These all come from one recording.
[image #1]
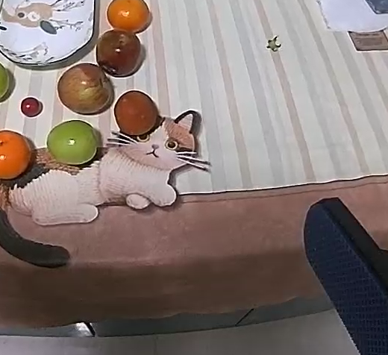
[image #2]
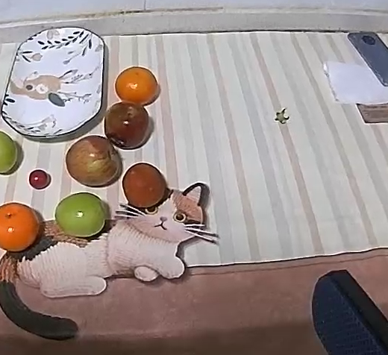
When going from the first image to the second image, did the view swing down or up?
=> up
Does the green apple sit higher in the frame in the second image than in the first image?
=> no
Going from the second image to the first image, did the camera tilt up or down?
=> down
